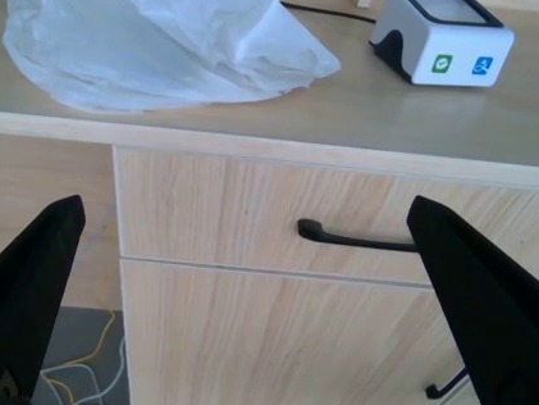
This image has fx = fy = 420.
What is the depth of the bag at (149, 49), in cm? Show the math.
Real size ≈ 23.0 cm
Edges: (7, 49), (328, 49)
Apparent size = 328 − 7 = 321 px
Depth = focal length × real size ÷ apparent size = 420 × 23.0 ÷ 321 = 30.1 cm
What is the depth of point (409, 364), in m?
0.522
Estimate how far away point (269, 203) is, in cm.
34.5
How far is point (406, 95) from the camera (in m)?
0.392
